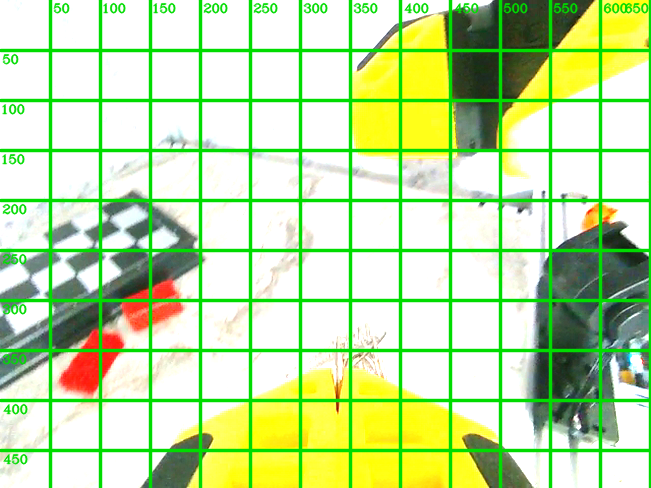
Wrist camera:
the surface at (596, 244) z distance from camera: 14 inches.
